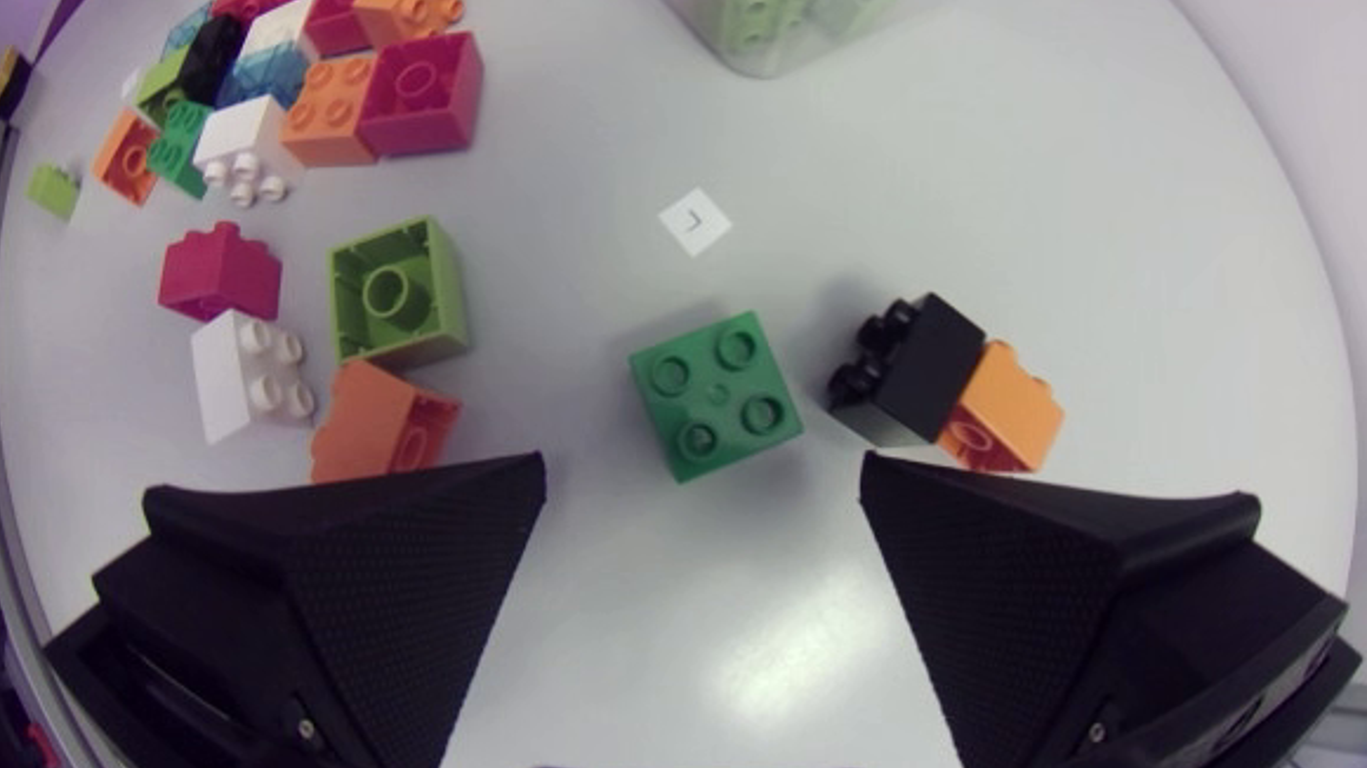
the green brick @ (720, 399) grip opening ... 3.1 cm
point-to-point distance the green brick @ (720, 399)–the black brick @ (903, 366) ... 4.2 cm
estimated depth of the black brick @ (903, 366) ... 11.4 cm
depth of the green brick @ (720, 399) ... 11.9 cm
